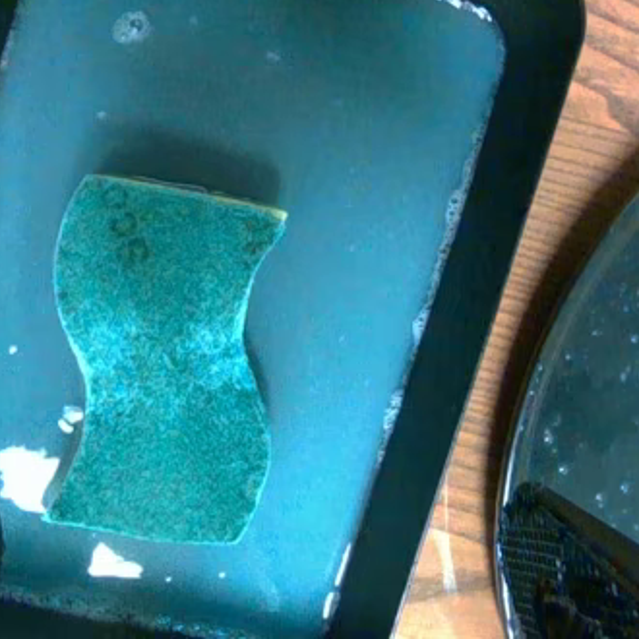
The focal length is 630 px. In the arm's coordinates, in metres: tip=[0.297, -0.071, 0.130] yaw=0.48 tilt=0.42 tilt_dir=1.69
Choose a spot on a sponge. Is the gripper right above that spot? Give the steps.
Sponge: pixel (167, 378)
Going straight down, the gripper lands at: (195, 374)
Error right in the image ≈ -0.009 m
Error up in the image ≈ -0.001 m
Image right, in the arm's axes = (cos(yaw), sin(yaw)) = (cos(0.48), sin(0.48)) = (0.887, 0.462)
Image up, in the arm's axes = (-sin(yaw), cos(yaw)) = (-0.462, 0.887)
Move = error right · image right + error up · image up = -0.009 · (0.887, 0.462) + (-0.001) · (-0.462, 0.887) = (-0.008, -0.005) m
Goal = tip + move = (0.297, -0.071) + (-0.008, -0.005) = (0.289, -0.076) m
Length of the move = √((-0.008)² + (-0.005)²) = 0.009 m
Lined up (within 0.02 m)? 0.009 < 0.02, so yes
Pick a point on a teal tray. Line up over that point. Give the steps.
Teal tray: pixel (405, 173)
Going straight down, the gripper lands at: (195, 374)
Error right in the image ≈ 0.080 m
Error up in the image ≈ 0.069 m
Image right, in the arm's axes = (cos(yaw), sin(yaw)) = (cos(0.48), sin(0.48)) = (0.887, 0.462)
Image up, in the arm's axes = (-sin(yaw), cos(yaw)) = (-0.462, 0.887)
Move = error right · image right + error up · image up = 0.080 · (0.887, 0.462) + 0.069 · (-0.462, 0.887) = (0.039, 0.098) m
Goal = tip + move = (0.297, -0.071) + (0.039, 0.098) = (0.336, 0.027) m
Length of the move = √(0.039² + 0.098²) = 0.105 m
Lined up to begin with (within 0.02 m)? 0.105 ≥ 0.02, so no
